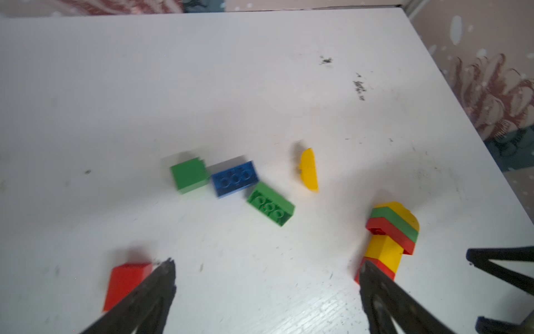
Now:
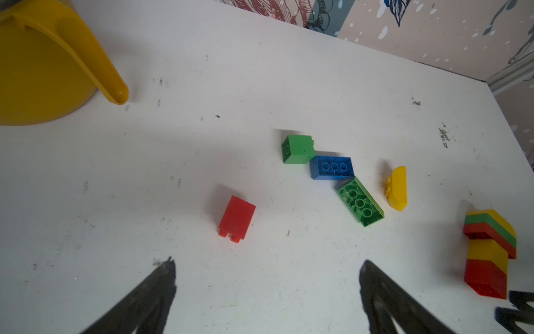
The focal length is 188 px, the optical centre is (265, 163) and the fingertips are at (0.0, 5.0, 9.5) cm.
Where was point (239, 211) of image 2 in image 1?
[124, 281]
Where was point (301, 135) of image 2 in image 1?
[186, 162]
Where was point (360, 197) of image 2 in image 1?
[267, 201]
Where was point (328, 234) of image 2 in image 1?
[246, 249]
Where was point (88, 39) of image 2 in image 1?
out of view
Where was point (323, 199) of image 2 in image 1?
[234, 214]
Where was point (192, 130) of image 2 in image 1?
[56, 202]
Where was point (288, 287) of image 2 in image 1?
[211, 322]
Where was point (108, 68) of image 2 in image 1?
out of view
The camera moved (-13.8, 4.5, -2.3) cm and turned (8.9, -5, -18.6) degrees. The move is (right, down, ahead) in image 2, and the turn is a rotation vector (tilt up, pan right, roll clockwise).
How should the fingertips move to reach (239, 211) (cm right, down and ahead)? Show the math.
In image 1: (124, 281)
Lens distortion: small
With the camera's turn undone = (124, 281) rotated by (-8.9, 5, 18.6) degrees = (102, 263)
Parallax in x = 102 - 239 = -137 px
Pixels from centre = 102 - 265 = -163 px
Depth = (focal length * move right - pixels from centre * move ahead) / parallax = (188 * (-13.8) - (-163) * (-2.3)) / (-137) = (-2594.4 - 374.9) / (-137) = -2969.3 / (-137) = 21.7 cm
Right of the camera ≈ -3.0 cm
Down from the camera ≈ 5.2 cm
Offset = (right, down, depth) - fingertips = (-3.0, 5.2, 21.7) - (0.0, 5.0, 9.5) = (-3.0, 0.2, 12.2) cm
Between the fingers? no
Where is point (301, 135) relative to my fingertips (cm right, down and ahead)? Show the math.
In image 1: (186, 162)
Lens distortion: small
With the camera's turn undone = (186, 162) rotated by (-8.9, 5, 18.6) degrees = (204, 169)
Parallax in x = 204 - 301 = -97 px
Pixels from centre = 204 - 265 = -61 px
Depth = (focal length * move right - pixels from centre * move ahead) / parallax = (188 * (-13.8) - (-61) * (-2.3)) / (-97) = (-2594.4 - 140.3) / (-97) = -2734.7 / (-97) = 28.2 cm
Right of the camera ≈ 5.4 cm
Down from the camera ≈ -3.8 cm
Offset = (right, down, depth) - fingertips = (5.4, -3.8, 28.2) - (0.0, 5.0, 9.5) = (5.4, -8.8, 18.7) cm
Between the fingers? no
